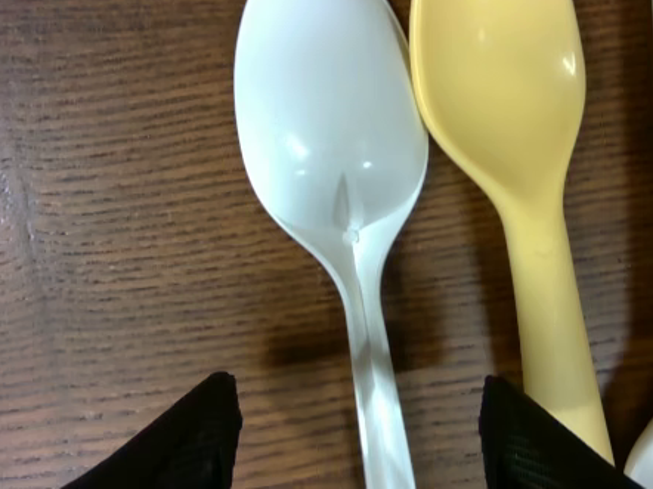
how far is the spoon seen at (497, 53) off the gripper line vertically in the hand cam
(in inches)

Up by 2.5 inches.

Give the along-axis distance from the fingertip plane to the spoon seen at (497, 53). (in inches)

0.8 inches.

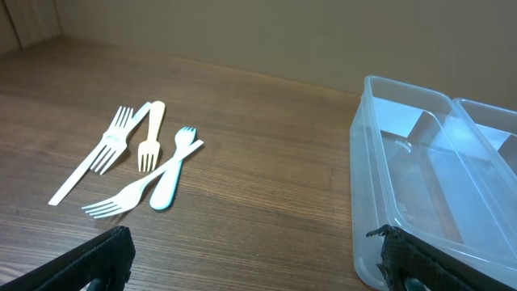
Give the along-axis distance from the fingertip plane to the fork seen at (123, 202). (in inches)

6.0 inches.

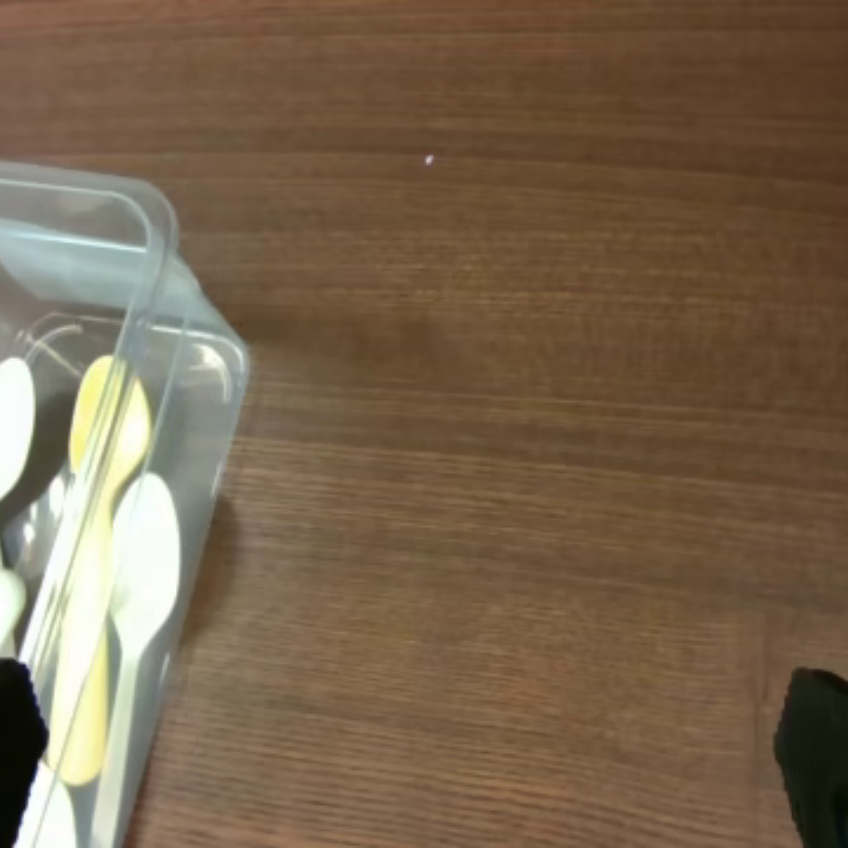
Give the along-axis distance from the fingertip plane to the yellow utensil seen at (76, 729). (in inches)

5.1 inches.

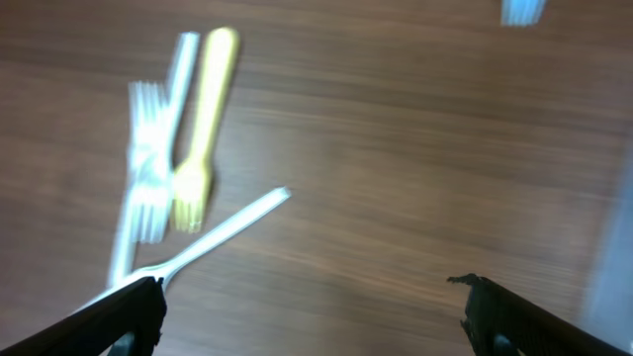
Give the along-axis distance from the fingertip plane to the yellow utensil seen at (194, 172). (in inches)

5.8 inches.

